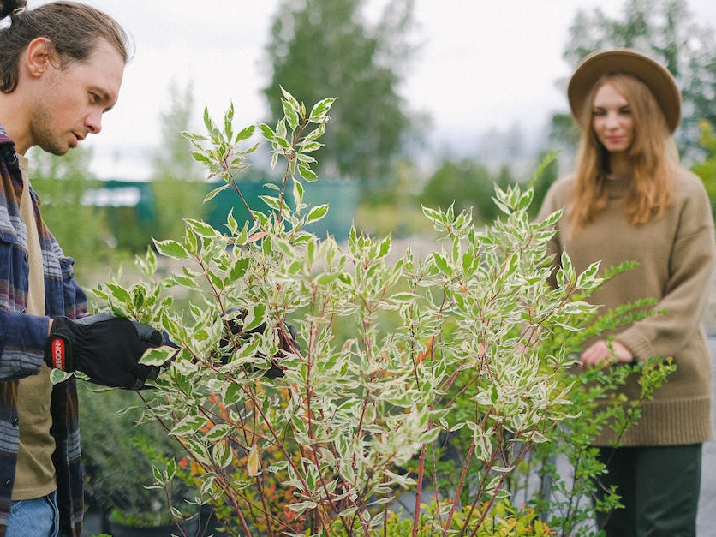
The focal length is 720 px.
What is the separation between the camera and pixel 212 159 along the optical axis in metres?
1.34

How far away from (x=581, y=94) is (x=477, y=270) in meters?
1.58

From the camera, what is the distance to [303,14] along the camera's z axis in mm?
24119

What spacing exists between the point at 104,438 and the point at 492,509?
175cm

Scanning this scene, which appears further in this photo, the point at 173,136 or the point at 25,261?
the point at 173,136

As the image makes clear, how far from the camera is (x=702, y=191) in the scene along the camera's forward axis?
91.9 inches

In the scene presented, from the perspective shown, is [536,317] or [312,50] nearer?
[536,317]

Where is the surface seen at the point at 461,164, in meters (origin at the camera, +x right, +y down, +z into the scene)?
(4.38, -4.40, 30.68)

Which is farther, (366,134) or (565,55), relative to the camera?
(366,134)

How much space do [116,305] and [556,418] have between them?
85 centimetres

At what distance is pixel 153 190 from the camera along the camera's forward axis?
13.1 m

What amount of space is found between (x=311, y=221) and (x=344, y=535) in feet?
2.45

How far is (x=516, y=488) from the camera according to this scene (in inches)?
87.6

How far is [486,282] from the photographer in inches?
54.0

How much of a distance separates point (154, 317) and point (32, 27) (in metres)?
0.69

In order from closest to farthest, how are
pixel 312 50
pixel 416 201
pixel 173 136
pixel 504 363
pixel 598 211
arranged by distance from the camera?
pixel 504 363 → pixel 598 211 → pixel 173 136 → pixel 312 50 → pixel 416 201

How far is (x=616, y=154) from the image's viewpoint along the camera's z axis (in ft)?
8.18

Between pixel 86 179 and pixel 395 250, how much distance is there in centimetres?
1208

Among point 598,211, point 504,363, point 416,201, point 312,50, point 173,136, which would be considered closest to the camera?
point 504,363

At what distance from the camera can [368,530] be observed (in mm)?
1355

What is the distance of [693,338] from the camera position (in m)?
2.30

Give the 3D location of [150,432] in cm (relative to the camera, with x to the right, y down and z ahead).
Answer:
(-87, 68, 305)

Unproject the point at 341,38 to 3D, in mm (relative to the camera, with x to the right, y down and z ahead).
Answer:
(-552, -7628, 24000)
